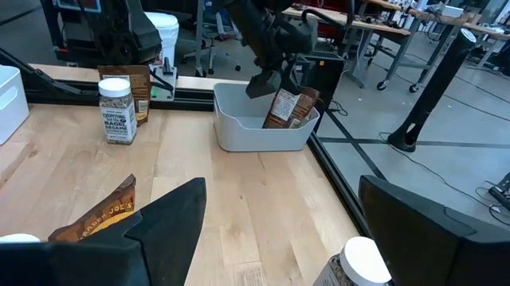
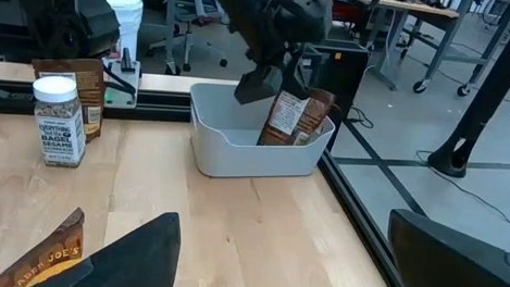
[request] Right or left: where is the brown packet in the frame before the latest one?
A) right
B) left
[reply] B
